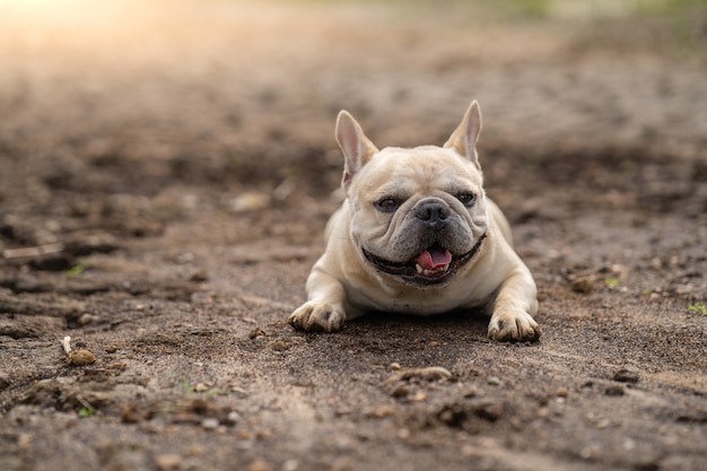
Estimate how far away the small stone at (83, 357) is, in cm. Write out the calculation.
Edges: (68, 359), (95, 356)
Real size ≈ 12.3 cm
Size in pixels = √((95 - 68)² + (359 - 356)²) = 27 px
Focal length ≈ 840 px
Depth = focal length × real size / size in pixels = 840 × 12.3 / 27 = 382.7 cm
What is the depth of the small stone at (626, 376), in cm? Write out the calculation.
Edges: (613, 374), (639, 377)
Real size ≈ 11.1 cm
Size in pixels = √((639 - 613)² + (377 - 374)²) = 26 px
Depth = focal length × real size / size in pixels = 840 × 11.1 / 26 = 358.6 cm
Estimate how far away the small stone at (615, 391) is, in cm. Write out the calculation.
Edges: (604, 390), (625, 391)
Real size ≈ 8.2 cm
Size in pixels = √((625 - 604)² + (391 - 390)²) = 21 px
Depth = focal length × real size / size in pixels = 840 × 8.2 / 21 = 328.0 cm
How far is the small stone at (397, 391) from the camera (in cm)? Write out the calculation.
Edges: (387, 390), (409, 390)
Real size ≈ 8.6 cm
Size in pixels = 409 - 387 = 22 px
Depth = focal length × real size / size in pixels = 840 × 8.6 / 22 = 328.4 cm
